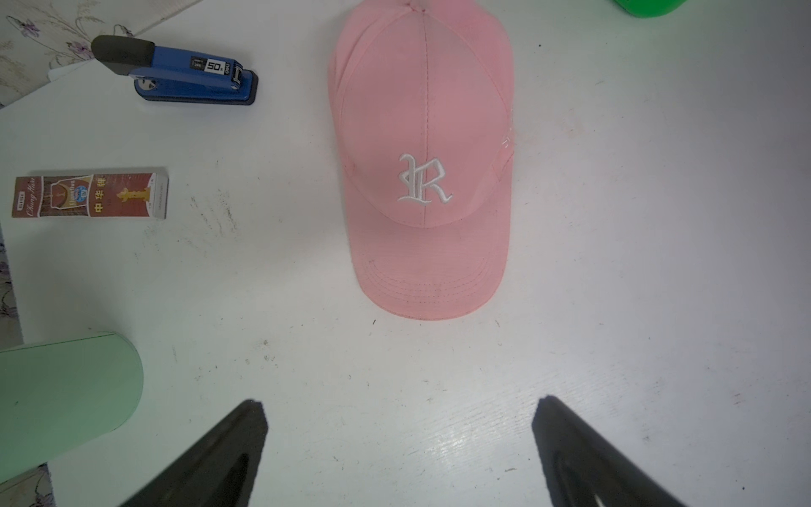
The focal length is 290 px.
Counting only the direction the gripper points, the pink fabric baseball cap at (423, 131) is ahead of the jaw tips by 14.9 centimeters.
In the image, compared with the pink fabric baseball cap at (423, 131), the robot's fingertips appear lower.
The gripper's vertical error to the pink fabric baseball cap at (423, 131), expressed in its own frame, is 6.8 centimeters up.
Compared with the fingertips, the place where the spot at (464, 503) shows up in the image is lower.
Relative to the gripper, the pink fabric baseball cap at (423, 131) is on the right.
